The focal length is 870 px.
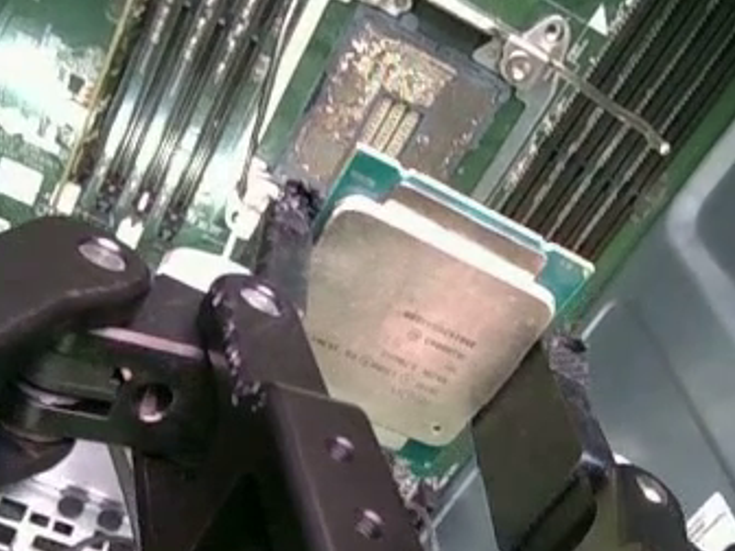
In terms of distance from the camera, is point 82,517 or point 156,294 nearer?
point 156,294

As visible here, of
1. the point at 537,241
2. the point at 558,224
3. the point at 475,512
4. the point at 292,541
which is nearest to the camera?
the point at 292,541

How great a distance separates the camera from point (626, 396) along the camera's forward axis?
0.26m

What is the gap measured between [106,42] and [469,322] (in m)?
0.16

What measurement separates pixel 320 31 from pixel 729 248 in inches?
5.22

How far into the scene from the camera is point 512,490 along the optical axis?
138mm

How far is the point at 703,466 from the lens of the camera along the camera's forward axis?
0.704 ft

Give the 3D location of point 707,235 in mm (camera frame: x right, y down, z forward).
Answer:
(102, -12, 264)

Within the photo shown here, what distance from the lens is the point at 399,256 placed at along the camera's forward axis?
5.51 inches

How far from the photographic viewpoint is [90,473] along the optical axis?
0.34 meters

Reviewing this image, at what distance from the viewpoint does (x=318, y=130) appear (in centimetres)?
26.4

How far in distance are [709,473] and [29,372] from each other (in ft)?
0.57

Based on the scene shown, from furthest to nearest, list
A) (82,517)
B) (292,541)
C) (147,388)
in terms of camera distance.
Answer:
(82,517) > (147,388) > (292,541)

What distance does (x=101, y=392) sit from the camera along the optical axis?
0.334 ft

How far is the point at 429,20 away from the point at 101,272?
17.3 cm

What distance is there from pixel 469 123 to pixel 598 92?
38mm

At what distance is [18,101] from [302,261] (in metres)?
0.17

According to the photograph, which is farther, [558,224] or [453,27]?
[558,224]

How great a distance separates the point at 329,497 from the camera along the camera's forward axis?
0.254 ft

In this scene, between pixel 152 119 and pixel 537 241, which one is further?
pixel 152 119

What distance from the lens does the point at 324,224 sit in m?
0.14

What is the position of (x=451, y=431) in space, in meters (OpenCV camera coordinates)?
(0.016, 0.029, 0.160)

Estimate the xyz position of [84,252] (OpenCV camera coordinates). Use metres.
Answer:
(-0.034, -0.003, 0.104)
